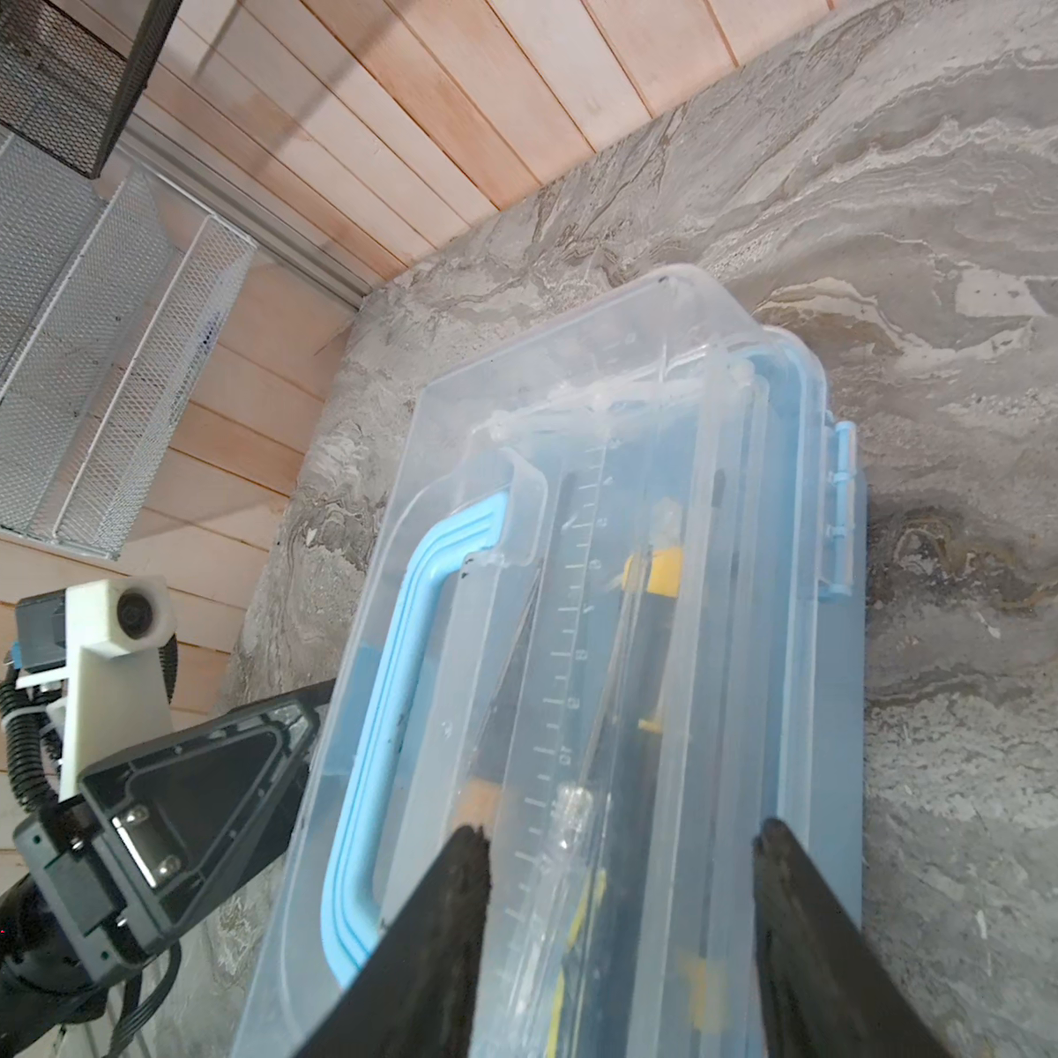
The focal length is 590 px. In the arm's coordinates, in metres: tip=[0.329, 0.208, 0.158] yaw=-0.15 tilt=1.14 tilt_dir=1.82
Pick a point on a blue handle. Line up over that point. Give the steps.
Blue handle: at (470, 531)
Where the gripper would land: (889, 864)
Error right in the image ≈ -0.080 m
Error up in the image ≈ 0.094 m
Image right, in the arm's axes = (cos(yaw), sin(yaw)) = (cos(-0.15), sin(-0.15)) = (0.989, -0.149)
Image up, in the arm's axes = (-sin(yaw), cos(yaw)) = (0.149, 0.989)
Move = error right × image right + error up × image up = -0.080 × (0.989, -0.149) + 0.094 × (0.149, 0.989) = (-0.065, 0.105) m
Goal = tip + move = (0.329, 0.208) + (-0.065, 0.105) = (0.264, 0.313) m
Distance to move = √((-0.065)² + 0.105²) = 0.123 m
Lined up before moving (within 0.02 m)? 0.123 ≥ 0.02, so no
